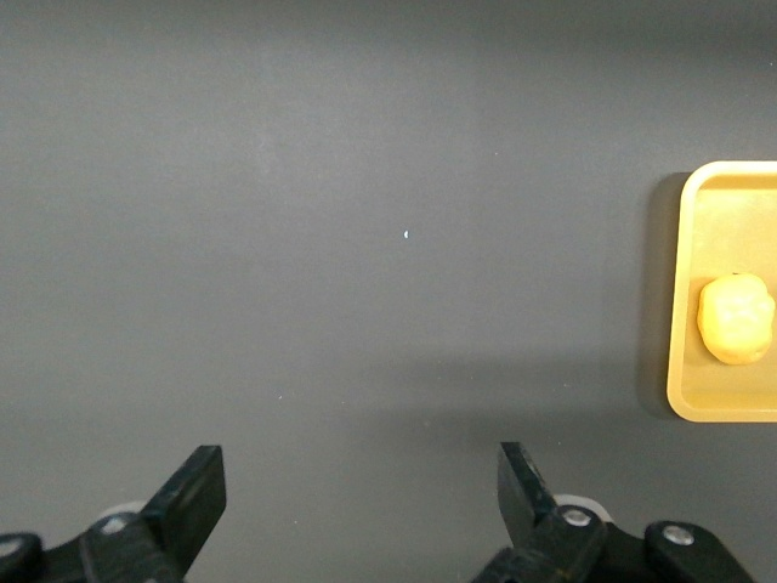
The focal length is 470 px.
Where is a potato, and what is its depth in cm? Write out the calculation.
Location: (737, 318)
Endpoints: (736, 273), (736, 364)
Size in pixels = 364 - 273 = 91 px
Real size ≈ 9.0 cm
Distance = focal length · real size / size in pixels = 470 · 9.0 / 91 = 46.5 cm
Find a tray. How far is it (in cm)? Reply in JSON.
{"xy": [682, 305], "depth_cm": 46.5}
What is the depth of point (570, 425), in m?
0.509
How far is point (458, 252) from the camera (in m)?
0.488
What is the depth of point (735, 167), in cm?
45.5
